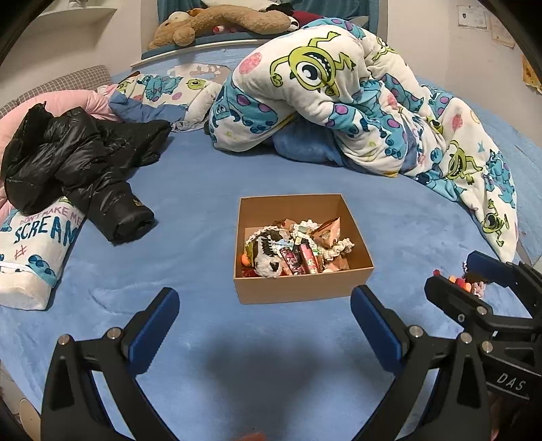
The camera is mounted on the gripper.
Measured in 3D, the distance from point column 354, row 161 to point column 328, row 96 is 8 inches.
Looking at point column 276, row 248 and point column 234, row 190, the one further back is point column 234, row 190.
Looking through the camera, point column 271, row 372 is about 9 inches away.
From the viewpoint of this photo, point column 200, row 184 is 22 inches away.
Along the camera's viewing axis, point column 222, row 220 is 18 inches out.
